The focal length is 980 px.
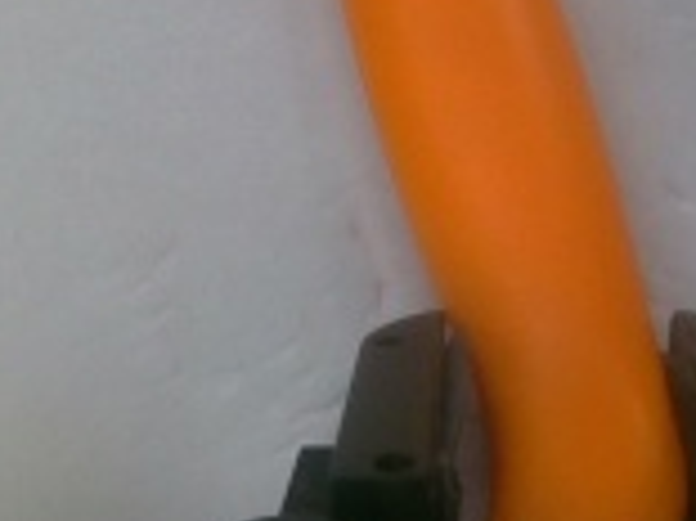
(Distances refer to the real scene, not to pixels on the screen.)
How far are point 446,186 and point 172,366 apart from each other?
0.05 metres

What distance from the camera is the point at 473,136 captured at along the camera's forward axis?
9.1cm

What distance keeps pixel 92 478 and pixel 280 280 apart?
32 millimetres

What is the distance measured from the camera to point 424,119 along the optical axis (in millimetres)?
93

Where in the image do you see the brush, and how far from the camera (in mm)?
(509, 181), 88 mm

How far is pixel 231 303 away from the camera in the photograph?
121 millimetres

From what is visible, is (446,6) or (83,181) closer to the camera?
(446,6)

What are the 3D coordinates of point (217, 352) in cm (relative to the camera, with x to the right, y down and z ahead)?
(-1.5, 1.1, 11.9)

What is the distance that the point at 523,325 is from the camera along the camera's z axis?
0.09 metres

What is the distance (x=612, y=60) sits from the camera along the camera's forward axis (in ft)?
0.40

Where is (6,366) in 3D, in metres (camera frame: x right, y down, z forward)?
(-0.041, 0.013, 0.125)

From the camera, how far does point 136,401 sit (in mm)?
119

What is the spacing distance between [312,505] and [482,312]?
23mm

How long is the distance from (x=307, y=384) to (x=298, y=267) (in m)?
0.01

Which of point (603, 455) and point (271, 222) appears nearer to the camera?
point (603, 455)

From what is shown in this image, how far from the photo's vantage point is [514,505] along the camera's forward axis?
0.267 feet

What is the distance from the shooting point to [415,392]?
7.9 centimetres

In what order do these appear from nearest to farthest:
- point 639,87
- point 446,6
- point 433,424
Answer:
point 433,424 < point 446,6 < point 639,87
